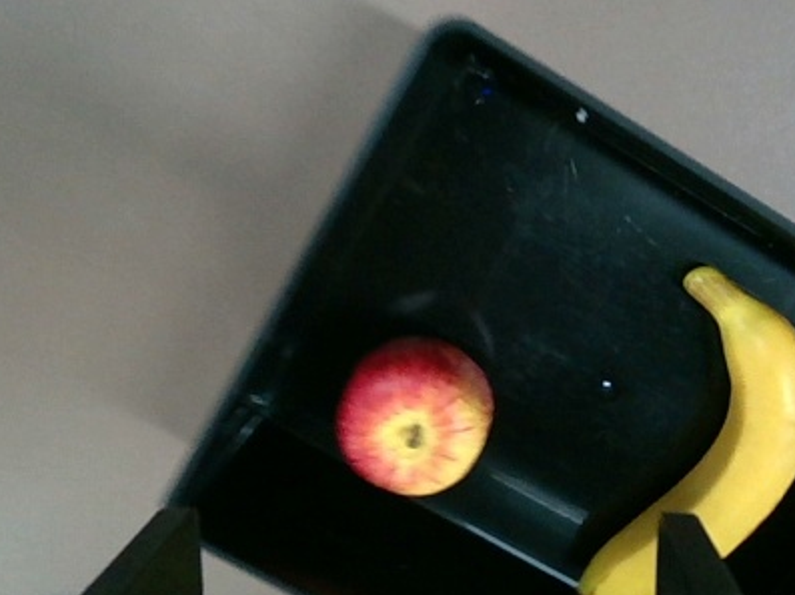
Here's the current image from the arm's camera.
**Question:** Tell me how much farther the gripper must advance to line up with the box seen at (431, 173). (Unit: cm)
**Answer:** 23.0 cm

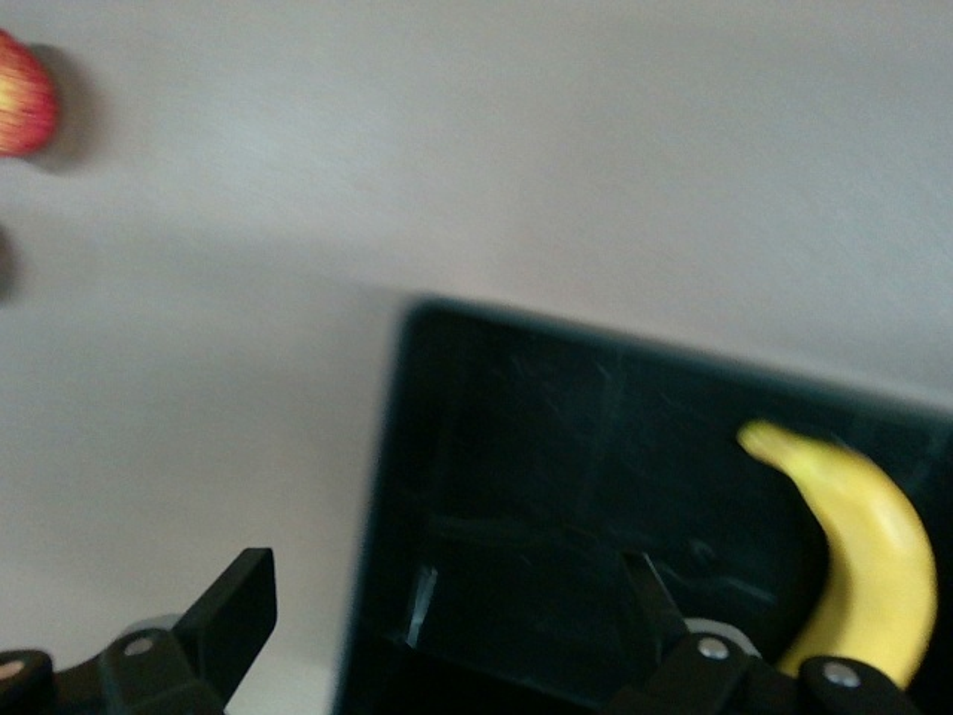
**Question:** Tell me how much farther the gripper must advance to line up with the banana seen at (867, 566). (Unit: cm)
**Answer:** 9.5 cm

